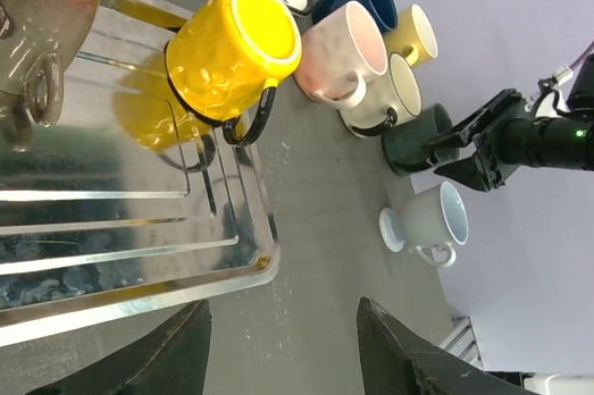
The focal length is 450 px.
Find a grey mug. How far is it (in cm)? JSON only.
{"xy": [17, 32], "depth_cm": 24.2}
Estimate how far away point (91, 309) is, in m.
0.28
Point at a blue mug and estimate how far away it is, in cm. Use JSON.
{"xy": [381, 3], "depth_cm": 60.5}
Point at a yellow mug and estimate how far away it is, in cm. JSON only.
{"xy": [229, 57], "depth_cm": 33.6}
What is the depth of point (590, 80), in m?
0.46
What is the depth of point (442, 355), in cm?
9.7
